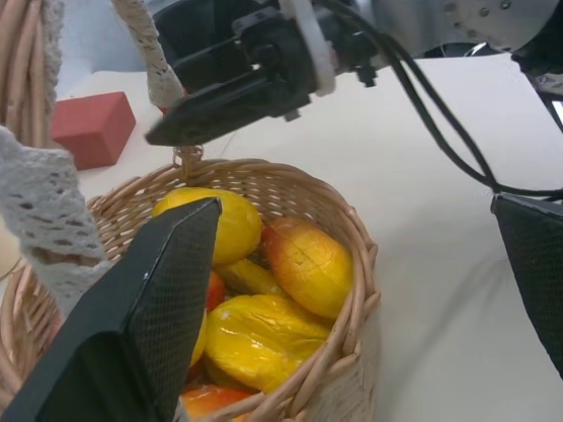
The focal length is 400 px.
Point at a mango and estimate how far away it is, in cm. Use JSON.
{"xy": [307, 264], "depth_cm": 22.7}
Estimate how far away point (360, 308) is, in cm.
15.0
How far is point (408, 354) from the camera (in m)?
0.260
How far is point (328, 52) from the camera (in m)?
0.198
